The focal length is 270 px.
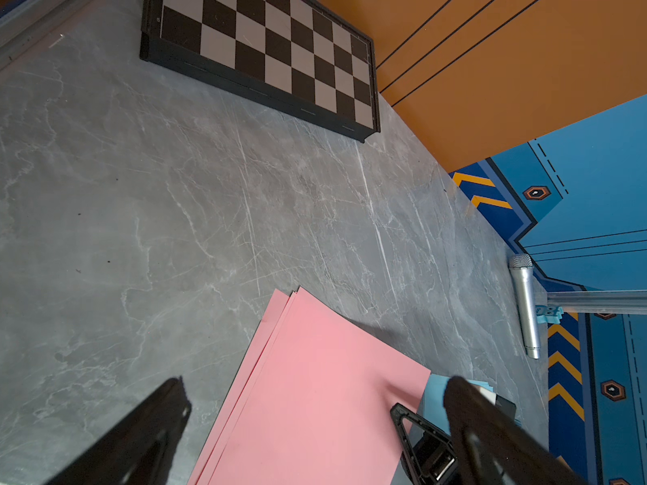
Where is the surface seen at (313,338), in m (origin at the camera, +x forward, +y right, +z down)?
(0.341, -0.013, 0.112)

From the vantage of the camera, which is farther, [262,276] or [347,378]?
[347,378]

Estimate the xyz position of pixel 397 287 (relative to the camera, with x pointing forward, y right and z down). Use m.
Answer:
(0.447, 0.120, 0.069)

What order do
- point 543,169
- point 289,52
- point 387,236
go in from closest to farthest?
point 289,52 → point 387,236 → point 543,169

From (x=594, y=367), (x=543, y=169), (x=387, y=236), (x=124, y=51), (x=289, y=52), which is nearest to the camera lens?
(x=124, y=51)

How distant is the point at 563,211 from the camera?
609mm

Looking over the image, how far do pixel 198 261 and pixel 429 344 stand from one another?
1.287 ft

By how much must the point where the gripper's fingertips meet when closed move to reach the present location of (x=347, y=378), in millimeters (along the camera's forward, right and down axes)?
(265, 33, 119)

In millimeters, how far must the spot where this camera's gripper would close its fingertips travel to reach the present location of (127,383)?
221

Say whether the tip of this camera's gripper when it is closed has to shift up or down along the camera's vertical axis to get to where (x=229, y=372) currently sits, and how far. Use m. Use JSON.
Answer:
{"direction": "down", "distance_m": 0.076}

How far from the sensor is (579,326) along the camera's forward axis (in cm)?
81.4

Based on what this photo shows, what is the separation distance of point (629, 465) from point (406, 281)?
69.6 cm

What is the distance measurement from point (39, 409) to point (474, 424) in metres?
0.286

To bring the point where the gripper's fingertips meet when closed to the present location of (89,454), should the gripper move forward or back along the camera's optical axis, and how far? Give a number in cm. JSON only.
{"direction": "back", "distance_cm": 3.4}

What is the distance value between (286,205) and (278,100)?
0.125m

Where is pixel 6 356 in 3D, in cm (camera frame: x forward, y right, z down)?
(19.1, -22.9, 7.7)

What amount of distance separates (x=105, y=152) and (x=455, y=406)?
315 mm

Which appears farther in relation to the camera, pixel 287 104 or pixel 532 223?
pixel 532 223

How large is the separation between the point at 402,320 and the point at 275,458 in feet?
0.827

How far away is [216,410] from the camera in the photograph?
265mm

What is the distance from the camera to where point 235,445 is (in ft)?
0.887

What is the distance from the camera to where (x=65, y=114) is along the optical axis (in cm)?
23.0

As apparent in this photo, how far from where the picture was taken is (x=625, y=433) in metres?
0.658

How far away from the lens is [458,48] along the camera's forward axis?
0.421m

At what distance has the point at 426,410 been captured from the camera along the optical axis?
17.34 inches

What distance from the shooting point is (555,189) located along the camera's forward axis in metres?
0.570

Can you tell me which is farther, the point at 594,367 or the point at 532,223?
the point at 594,367
